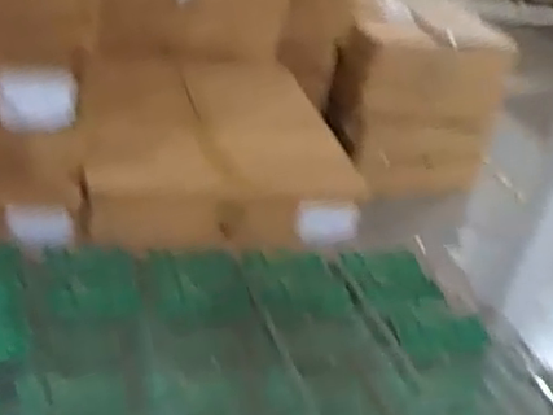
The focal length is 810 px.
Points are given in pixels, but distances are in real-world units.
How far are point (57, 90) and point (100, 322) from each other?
1.843 feet

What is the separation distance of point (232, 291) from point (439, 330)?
0.215 m

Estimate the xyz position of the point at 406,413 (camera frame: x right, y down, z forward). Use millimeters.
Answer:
(116, 188, 746)

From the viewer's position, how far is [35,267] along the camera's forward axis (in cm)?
81.4

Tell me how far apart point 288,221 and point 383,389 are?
2.565 feet

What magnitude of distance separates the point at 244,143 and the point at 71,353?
96.5 centimetres

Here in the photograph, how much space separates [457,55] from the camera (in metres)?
2.714

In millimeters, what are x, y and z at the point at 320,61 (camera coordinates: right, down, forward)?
(117, -424, 2521)

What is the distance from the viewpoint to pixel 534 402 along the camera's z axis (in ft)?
2.542

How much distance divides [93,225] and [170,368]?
660 millimetres

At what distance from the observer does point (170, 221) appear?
1437mm

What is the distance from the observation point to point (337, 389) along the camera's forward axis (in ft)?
2.461

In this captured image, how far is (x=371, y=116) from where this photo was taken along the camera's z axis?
2785mm

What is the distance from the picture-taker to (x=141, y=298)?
80.7 cm

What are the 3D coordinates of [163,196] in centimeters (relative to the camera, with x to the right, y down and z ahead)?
(-20.8, -1.9, 147.5)

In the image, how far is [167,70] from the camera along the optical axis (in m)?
1.710

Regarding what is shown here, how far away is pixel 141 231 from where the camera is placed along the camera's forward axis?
1390mm
